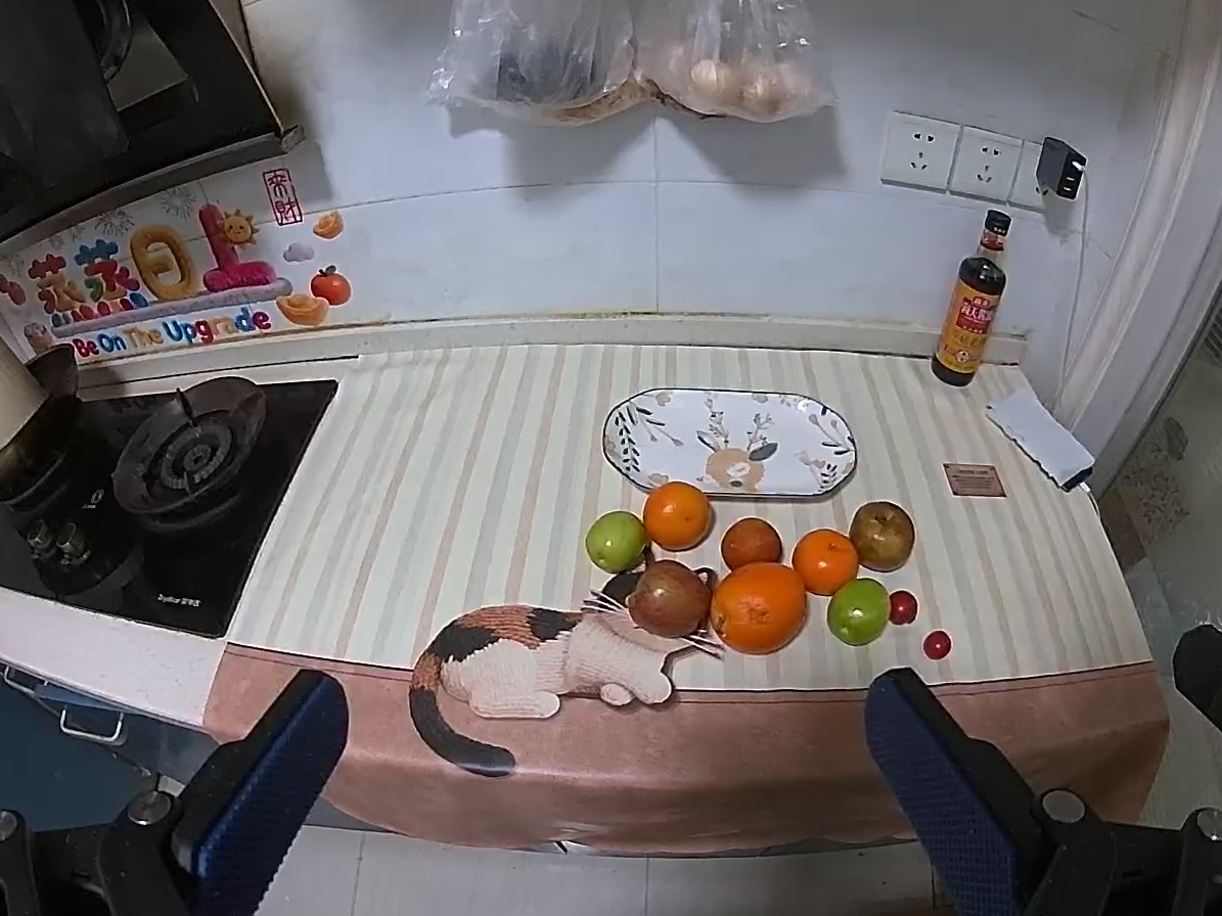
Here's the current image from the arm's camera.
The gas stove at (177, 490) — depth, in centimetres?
66.3
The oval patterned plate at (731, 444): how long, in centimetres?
28.3
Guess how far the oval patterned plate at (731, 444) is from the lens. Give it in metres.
0.683
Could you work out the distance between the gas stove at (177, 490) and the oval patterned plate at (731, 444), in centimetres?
68.3
